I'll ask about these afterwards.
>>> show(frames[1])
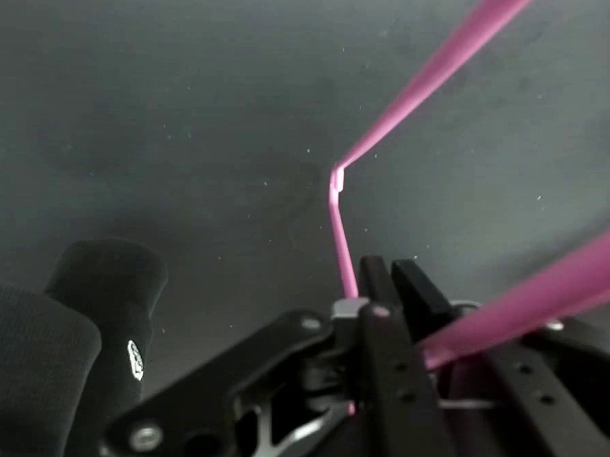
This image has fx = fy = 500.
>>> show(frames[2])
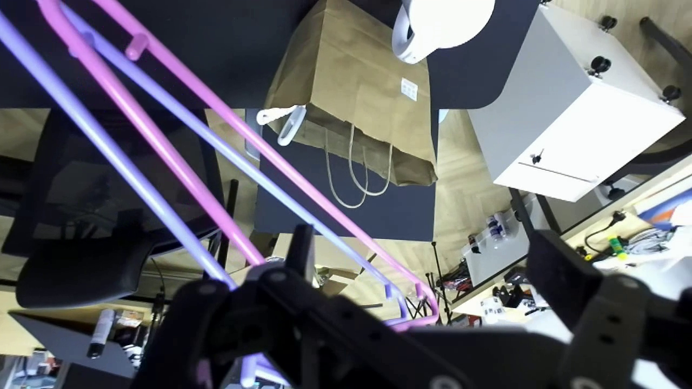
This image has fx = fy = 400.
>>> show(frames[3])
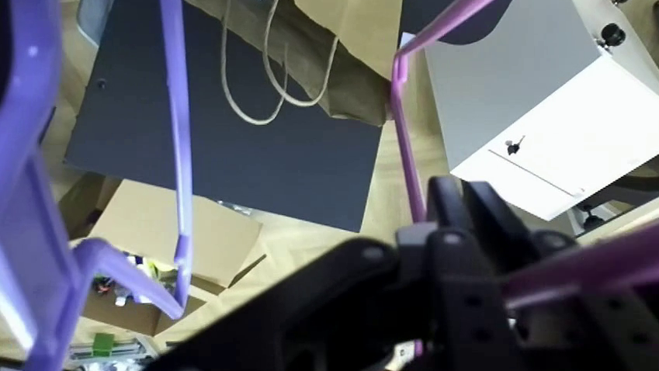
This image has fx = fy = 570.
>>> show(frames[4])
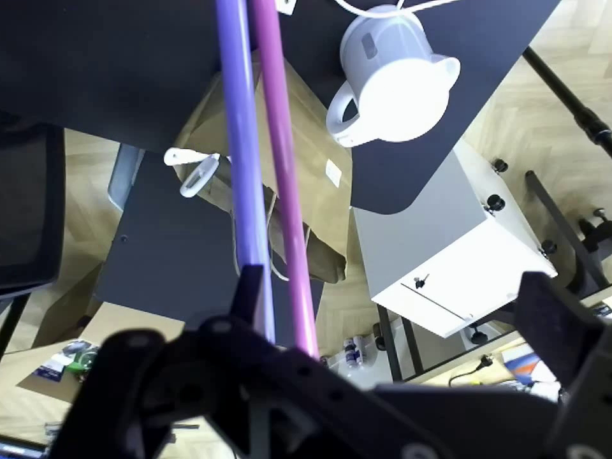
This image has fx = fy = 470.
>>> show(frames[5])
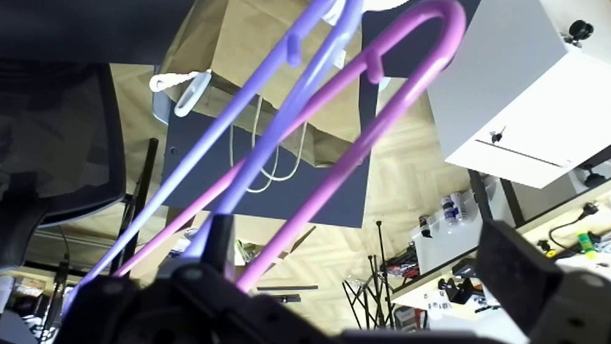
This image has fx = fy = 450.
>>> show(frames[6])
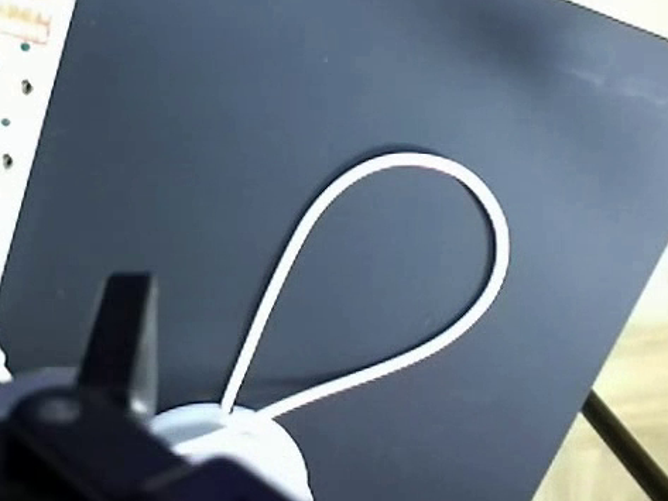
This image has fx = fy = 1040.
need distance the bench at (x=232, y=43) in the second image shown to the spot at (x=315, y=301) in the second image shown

Somewhere around 79.3 centimetres.

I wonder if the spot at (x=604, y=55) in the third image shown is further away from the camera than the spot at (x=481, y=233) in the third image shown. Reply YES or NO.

YES

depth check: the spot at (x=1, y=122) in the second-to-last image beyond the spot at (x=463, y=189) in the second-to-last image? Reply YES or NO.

NO

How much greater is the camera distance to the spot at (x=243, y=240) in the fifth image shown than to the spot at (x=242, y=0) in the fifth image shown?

153.2 centimetres behind.

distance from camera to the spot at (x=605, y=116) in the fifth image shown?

The spot at (x=605, y=116) in the fifth image shown sits about 134.6 centimetres away.

